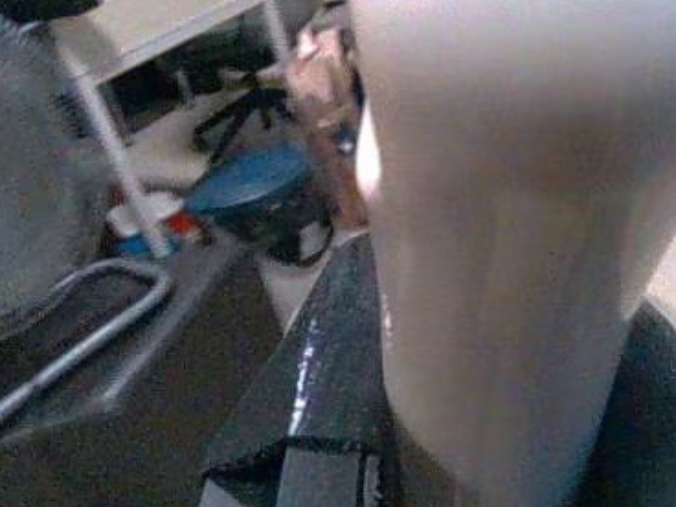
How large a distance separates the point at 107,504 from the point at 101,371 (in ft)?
0.52

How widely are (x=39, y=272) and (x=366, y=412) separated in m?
0.96

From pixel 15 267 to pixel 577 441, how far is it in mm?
955

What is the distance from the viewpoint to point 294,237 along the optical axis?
1.30m

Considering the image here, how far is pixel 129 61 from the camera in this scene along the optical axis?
125.4 centimetres

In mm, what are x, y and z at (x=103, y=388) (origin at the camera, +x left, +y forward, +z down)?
(270, 906, 157)

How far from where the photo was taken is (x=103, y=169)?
3.511ft

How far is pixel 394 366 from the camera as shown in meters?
0.06

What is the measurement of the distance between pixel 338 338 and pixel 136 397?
891 mm

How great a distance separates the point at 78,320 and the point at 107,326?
58 millimetres

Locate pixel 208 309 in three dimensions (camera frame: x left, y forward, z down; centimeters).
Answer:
(17.2, 103.2, 7.5)

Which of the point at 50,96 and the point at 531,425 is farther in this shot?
the point at 50,96

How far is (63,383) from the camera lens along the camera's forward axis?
36.62 inches

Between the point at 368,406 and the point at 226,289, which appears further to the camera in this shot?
the point at 226,289

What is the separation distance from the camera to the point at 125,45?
1242 mm

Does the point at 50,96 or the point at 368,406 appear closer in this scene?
the point at 368,406

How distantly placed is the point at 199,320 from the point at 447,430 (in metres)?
0.98

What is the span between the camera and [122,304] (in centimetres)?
102.2

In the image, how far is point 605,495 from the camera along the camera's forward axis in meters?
0.06

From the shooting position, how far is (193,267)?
1.09 meters

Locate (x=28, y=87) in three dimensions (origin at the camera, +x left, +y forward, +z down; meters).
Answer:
(0.378, 0.946, -0.205)
